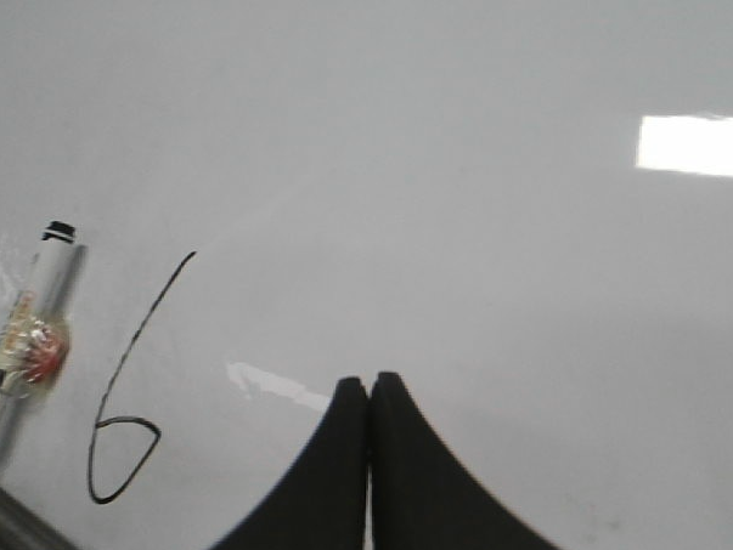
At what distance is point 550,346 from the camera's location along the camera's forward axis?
20.5 centimetres

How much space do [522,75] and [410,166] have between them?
58mm

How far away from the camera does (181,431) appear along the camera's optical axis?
10.81 inches

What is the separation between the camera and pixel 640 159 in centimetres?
20.7

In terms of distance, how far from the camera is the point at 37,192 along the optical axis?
390mm

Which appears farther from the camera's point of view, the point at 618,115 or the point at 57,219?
the point at 57,219

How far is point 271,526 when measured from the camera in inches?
2.69

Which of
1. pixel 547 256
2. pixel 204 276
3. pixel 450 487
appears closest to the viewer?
pixel 450 487

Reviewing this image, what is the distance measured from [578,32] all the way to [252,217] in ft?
0.541

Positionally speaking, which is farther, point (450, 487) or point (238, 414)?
point (238, 414)

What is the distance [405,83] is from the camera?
26.8cm

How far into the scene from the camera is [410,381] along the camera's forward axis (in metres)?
0.227

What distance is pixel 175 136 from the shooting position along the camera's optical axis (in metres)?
0.336

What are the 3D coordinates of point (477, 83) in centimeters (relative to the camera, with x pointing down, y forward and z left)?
(-8.1, 24.9, -4.7)

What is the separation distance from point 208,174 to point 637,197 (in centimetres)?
21.0

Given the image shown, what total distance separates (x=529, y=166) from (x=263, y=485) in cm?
16.5

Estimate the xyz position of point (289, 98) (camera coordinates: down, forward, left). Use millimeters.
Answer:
(-89, 300, 39)

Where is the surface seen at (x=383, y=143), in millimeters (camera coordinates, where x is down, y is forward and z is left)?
(-59, 264, -8)

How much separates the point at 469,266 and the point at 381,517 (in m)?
0.154

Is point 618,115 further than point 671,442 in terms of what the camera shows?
Yes

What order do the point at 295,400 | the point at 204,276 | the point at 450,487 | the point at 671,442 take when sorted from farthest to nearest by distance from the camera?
the point at 204,276 > the point at 295,400 > the point at 671,442 > the point at 450,487

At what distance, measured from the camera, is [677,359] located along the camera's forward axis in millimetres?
185

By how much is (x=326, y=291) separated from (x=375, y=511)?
0.542 ft
